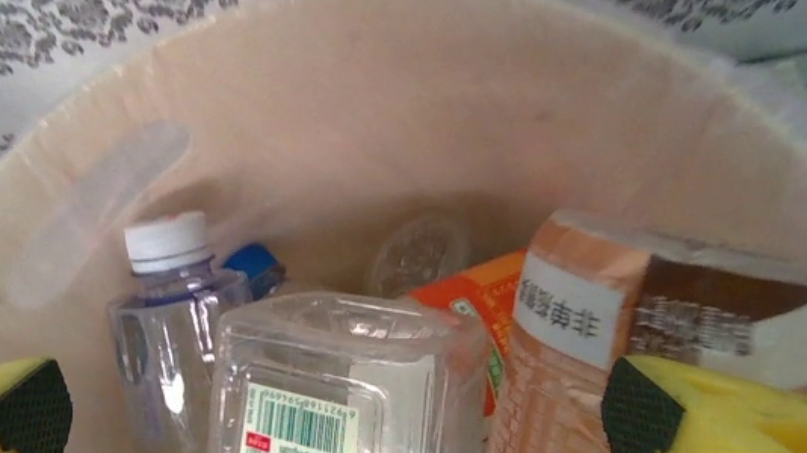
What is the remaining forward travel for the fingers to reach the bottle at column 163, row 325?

Around 10.4 cm to go.

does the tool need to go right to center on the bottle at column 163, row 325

no

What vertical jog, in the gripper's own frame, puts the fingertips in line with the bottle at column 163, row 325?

Shift 7.8 cm down.

